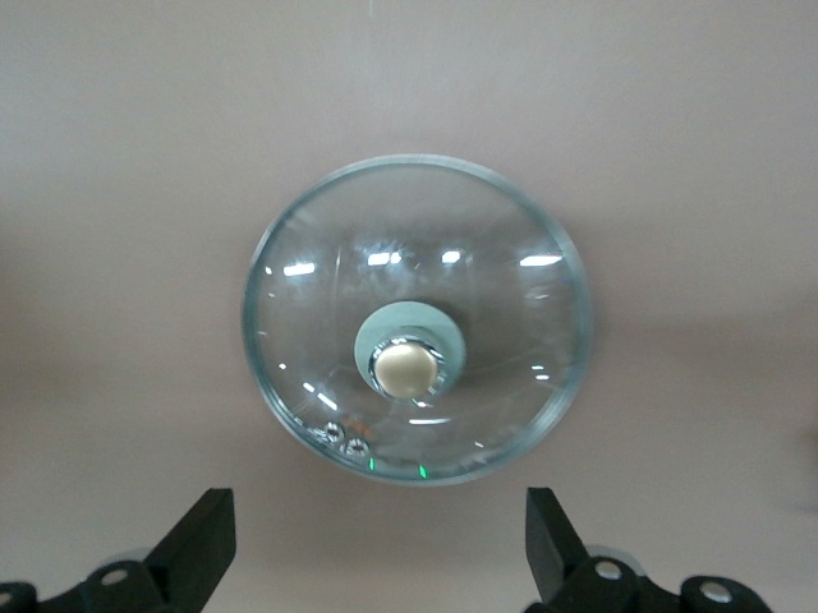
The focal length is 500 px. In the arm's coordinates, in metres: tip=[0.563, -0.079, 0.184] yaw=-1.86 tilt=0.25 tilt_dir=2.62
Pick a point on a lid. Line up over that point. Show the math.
Lid: pixel (416, 325)
Spot straight below the gripper: (408, 345)
Offset right in the picture ≈ 0.004 m
Offset up in the picture ≈ 0.007 m
Picture right, in the arm's axes = (cos(yaw), sin(yaw)) = (cos(-1.86), sin(-1.86)) = (-0.285, -0.958)
Picture up, in the arm's axes = (-sin(yaw), cos(yaw)) = (0.958, -0.285)
Move = offset right × picture right + offset up × picture up = 0.004 × (-0.285, -0.958) + 0.007 × (0.958, -0.285) = (0.006, -0.006) m
New position = tip + move = (0.563, -0.079) + (0.006, -0.006) = (0.569, -0.085) m
Length of the move = √(0.006² + (-0.006)²) = 0.008 m
Lined up already (within 0.02 m)? 0.008 < 0.02, so yes
